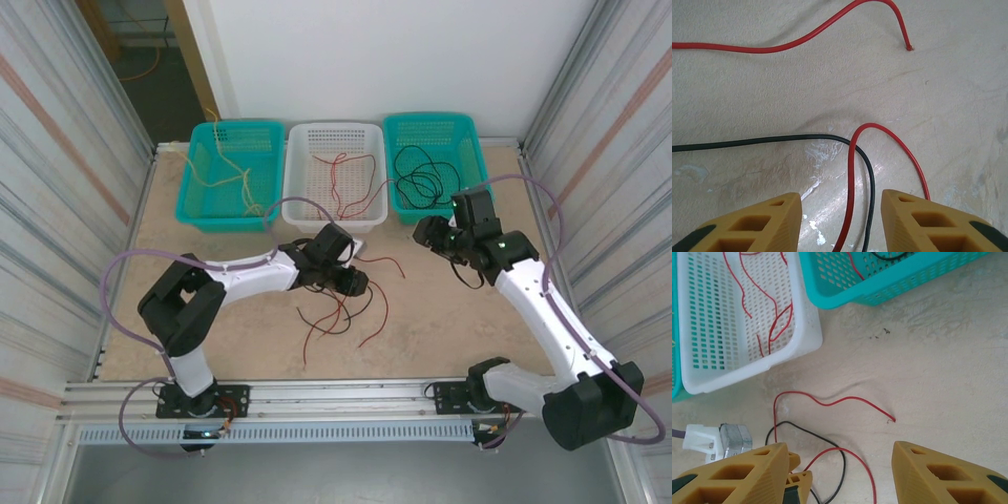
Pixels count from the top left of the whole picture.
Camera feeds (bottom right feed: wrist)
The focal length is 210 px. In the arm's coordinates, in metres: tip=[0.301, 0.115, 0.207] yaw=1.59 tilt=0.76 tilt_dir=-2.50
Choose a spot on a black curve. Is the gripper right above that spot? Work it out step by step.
Black curve: pixel (809, 432)
Where the gripper would land: (915, 421)
Gap right in the image ≈ -0.164 m
Gap up in the image ≈ -0.025 m
Image right, in the arm's axes = (cos(yaw), sin(yaw)) = (cos(1.59), sin(1.59)) = (-0.019, 1.000)
Image up, in the arm's axes = (-sin(yaw), cos(yaw)) = (-1.000, -0.019)
Move = gap right * image right + gap up * image up = -0.164 * (-0.019, 1.000) + (-0.025) * (-1.000, -0.019) = (0.028, -0.164) m
Goal = tip + move = (0.301, 0.115) + (0.028, -0.164) = (0.329, -0.049) m
Distance to move = sqrt(0.028^2 + (-0.164)^2) = 0.166 m
Lined up (within 0.02 m)? 0.166 >= 0.02, so no
